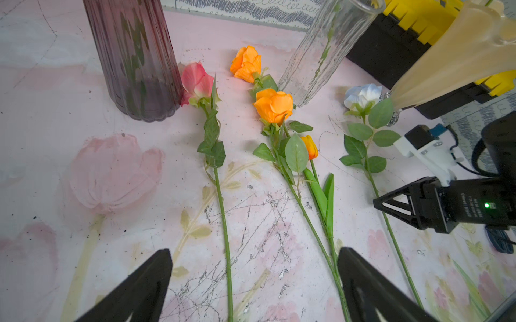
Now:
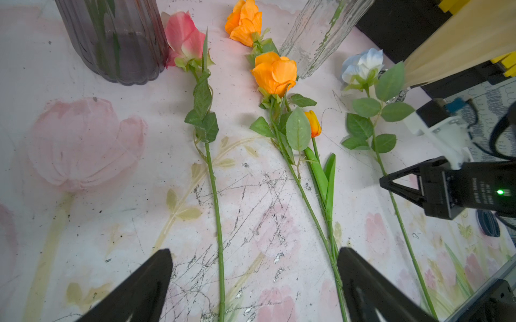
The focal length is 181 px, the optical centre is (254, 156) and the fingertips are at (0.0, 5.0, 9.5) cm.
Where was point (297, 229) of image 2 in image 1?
[300, 246]
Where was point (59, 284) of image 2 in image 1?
[89, 296]
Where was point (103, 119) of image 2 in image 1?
[129, 151]
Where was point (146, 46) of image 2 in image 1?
[165, 90]
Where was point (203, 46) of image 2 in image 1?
[212, 86]
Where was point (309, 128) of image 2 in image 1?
[306, 151]
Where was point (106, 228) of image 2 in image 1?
[129, 245]
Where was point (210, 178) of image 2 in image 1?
[219, 199]
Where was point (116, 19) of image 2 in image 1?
[144, 70]
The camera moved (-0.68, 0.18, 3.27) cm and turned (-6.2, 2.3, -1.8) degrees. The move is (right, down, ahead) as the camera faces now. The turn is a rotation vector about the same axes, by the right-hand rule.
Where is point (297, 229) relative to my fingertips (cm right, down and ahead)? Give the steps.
In image 1: (300, 246)
Lens distortion: small
Without the rotation = (300, 246) rotated by (6.2, -2.3, 1.8) degrees = (288, 223)
Parallax in x = 288 - 297 = -9 px, too small to triangulate
Estimated depth: about 27.3 cm
Right of the camera: about 6.5 cm
Down from the camera: about 10.3 cm
Offset = (right, down, depth) - fingertips = (6.5, 10.3, 27.3) - (0.0, 5.0, 9.5) = (6.5, 5.3, 17.8) cm
If I closed now, would that point be between the fingertips? no
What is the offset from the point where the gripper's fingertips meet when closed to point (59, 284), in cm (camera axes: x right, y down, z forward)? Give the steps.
In image 1: (89, 296)
Lens distortion: small
Without the rotation = (89, 296) rotated by (6.2, -2.3, 1.8) degrees = (84, 266)
Parallax in x = 84 - 59 = 25 px
Pixels from centre = 84 - 254 = -170 px
Depth = (focal length * move right - pixels from centre * move ahead) / parallax = (181 * (-0.68) - (-170) * 3.27) / 25 = (-123.08 - (-555.9)) / 25 = 432.82 / 25 = 17.3 cm
Right of the camera: about -18.7 cm
Down from the camera: about 11.5 cm
Offset = (right, down, depth) - fingertips = (-18.7, 11.5, 17.3) - (0.0, 5.0, 9.5) = (-18.7, 6.5, 7.8) cm
If I closed now, would that point be between the fingertips? no
